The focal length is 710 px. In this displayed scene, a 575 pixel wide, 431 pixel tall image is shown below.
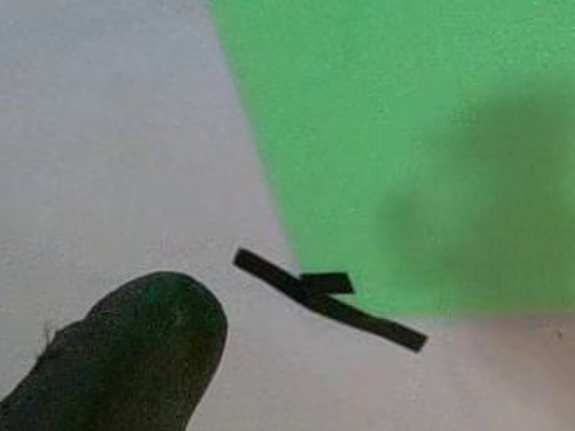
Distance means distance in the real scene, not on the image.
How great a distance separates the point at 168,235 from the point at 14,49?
124 mm

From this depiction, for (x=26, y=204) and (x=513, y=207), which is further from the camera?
(x=26, y=204)

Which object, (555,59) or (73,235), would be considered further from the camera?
(73,235)

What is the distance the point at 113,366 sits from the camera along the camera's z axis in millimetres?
76

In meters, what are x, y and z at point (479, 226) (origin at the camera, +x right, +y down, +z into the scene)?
(0.099, 0.006, 0.357)

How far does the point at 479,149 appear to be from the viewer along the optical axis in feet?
1.084

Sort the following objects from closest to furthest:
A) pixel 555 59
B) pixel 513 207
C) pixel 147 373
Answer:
pixel 147 373
pixel 555 59
pixel 513 207

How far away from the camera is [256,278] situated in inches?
16.64

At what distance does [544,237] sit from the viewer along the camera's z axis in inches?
13.76

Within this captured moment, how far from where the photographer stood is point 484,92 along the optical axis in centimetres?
31.3

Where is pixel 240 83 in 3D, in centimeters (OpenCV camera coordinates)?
(-2.1, -6.3, 34.5)

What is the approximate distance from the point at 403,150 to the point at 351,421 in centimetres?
22.5

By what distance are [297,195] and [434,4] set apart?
0.125 meters

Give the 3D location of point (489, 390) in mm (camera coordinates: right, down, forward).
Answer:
(127, 111, 428)

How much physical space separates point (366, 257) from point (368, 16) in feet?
0.449

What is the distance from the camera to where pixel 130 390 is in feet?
0.248

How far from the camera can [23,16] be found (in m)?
0.358

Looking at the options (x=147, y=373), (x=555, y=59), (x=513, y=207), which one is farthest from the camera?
(x=513, y=207)

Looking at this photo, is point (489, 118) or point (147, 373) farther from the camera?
point (489, 118)

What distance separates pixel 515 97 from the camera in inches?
12.21

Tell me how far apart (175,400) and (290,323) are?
0.355 metres

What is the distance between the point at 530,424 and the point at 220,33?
1.006 feet

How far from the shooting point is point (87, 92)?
37.4 centimetres
